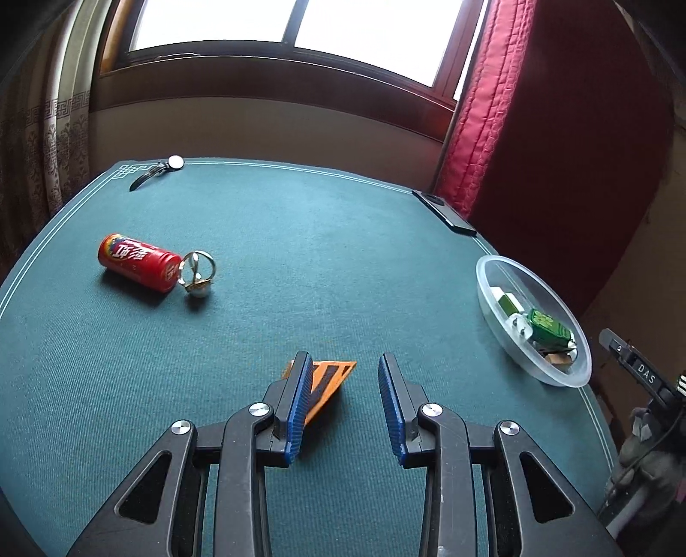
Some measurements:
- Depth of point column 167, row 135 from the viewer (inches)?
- 18.7 inches
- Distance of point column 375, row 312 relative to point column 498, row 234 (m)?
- 0.533 meters
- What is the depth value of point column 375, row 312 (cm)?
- 23.3 centimeters
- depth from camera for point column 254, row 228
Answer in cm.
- 27.7 centimeters
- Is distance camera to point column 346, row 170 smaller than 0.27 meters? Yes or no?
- No
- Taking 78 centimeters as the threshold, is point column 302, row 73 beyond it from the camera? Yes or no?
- No
